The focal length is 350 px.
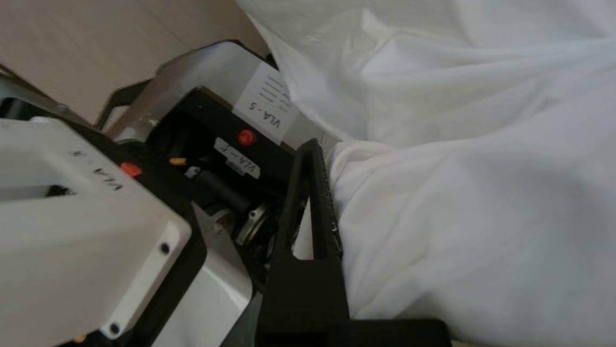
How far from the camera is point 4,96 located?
0.334 metres

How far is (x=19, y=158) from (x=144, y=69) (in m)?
0.727

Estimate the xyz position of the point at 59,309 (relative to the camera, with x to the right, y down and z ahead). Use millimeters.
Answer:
(-164, 90, 226)

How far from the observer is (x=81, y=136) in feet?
1.108

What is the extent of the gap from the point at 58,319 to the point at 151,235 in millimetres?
80

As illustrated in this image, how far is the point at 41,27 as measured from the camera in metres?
1.013

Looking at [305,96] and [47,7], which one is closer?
[305,96]

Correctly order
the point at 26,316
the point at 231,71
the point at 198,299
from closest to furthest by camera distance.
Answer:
the point at 26,316 → the point at 198,299 → the point at 231,71

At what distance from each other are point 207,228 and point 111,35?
86.7 cm

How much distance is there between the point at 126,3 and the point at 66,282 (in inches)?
35.86

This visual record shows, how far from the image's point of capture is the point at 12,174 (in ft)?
0.850

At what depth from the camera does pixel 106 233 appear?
9.28 inches

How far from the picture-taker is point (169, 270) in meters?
0.292

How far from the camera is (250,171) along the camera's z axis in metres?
0.612

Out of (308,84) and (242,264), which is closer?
(242,264)

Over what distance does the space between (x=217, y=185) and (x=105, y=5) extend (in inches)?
25.75

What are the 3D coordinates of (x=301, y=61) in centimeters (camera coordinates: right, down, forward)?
(-0.9, -13.9, 43.3)

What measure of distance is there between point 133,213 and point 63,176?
6.9 centimetres

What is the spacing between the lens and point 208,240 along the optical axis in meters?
0.298

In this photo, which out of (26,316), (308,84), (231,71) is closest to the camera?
(26,316)

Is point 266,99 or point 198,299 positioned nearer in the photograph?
point 198,299

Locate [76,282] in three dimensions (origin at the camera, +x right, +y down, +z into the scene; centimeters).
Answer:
(-15.5, 7.3, 22.8)

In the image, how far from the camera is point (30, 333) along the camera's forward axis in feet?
0.694
